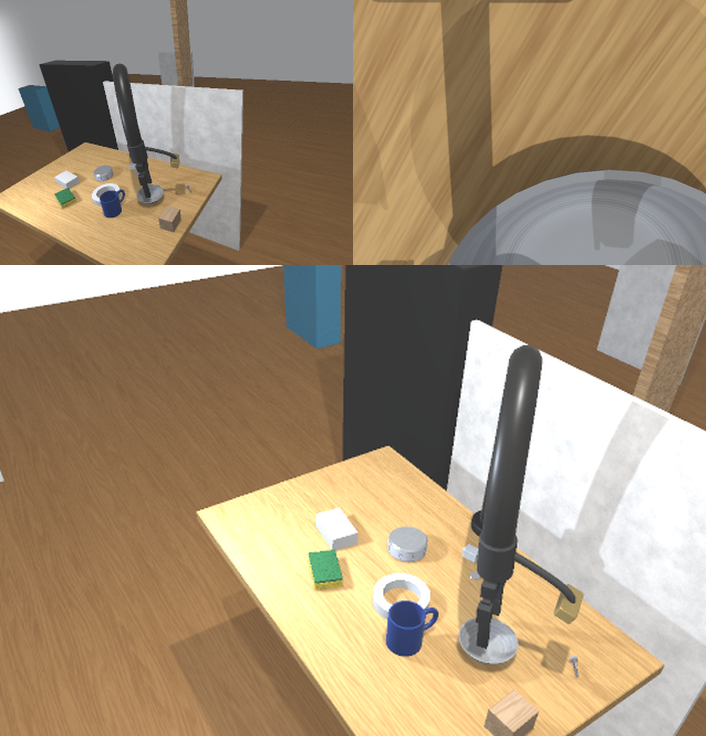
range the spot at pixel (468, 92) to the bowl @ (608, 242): 7.6 cm
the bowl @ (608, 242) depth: 15.9 cm
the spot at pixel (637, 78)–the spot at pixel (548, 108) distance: 3.1 cm
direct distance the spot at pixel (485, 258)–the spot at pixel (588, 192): 4.4 cm
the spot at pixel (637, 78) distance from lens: 14.1 cm
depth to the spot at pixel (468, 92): 14.2 cm
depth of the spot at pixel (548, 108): 14.4 cm
